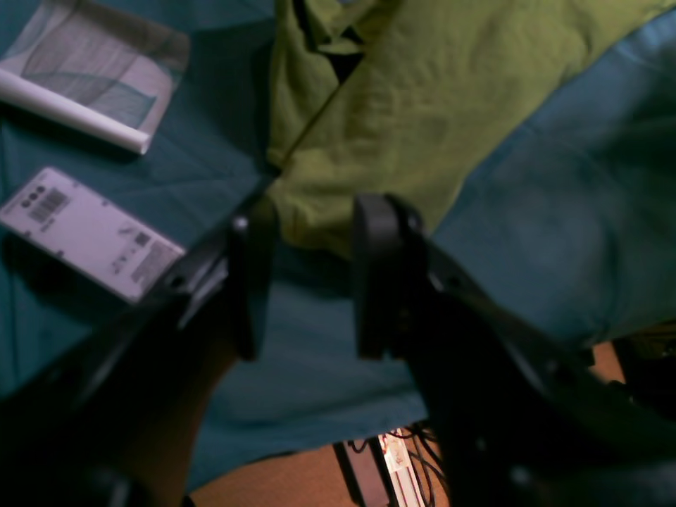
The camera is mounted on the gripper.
- distance camera to the spot at column 49, row 201 (centimeters): 23.6
- estimated depth of the spot at column 620, row 30 (centimeters): 36.9
- distance camera to the spot at column 329, row 51 (centimeters): 28.1
- farther from viewpoint the spot at column 448, row 148 vs the spot at column 588, row 243: spot at column 588, row 243
- depth of the spot at column 577, row 94 (centimeters): 36.3
- lens-to-spot at column 451, row 24 distance (centimeters): 28.9
